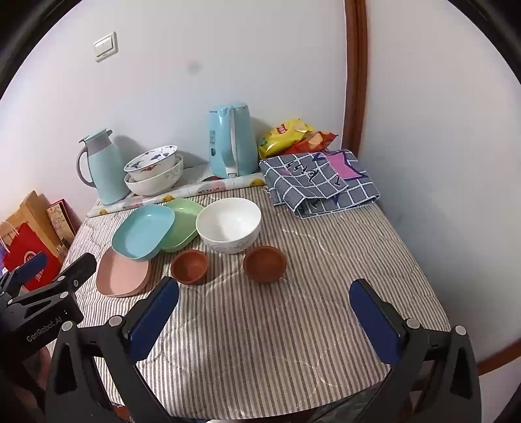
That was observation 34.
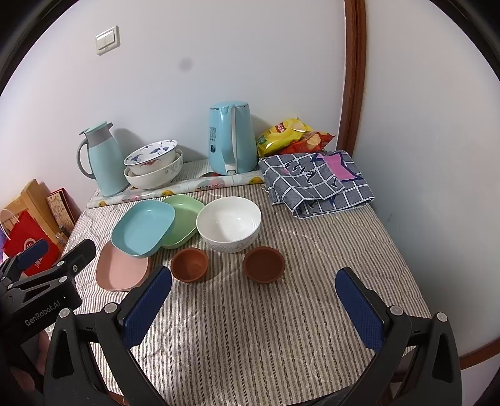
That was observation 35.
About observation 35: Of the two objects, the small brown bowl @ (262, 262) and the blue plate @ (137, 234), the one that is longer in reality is the blue plate.
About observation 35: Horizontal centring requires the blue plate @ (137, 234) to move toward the right.
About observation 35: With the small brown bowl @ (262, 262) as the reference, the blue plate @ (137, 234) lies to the left in the picture.
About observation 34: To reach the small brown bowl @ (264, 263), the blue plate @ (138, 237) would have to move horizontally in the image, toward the right.
